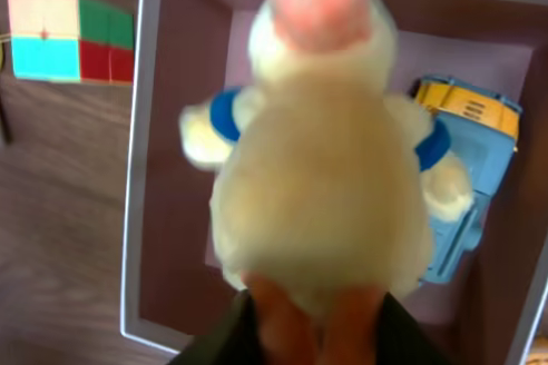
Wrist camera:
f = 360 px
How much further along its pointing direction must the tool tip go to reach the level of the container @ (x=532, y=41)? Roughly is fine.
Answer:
14 centimetres
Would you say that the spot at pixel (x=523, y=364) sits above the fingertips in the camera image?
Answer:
No
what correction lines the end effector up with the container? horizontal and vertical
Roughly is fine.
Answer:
Right by 12 centimetres / up by 6 centimetres
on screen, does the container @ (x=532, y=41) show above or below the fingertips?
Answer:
Above
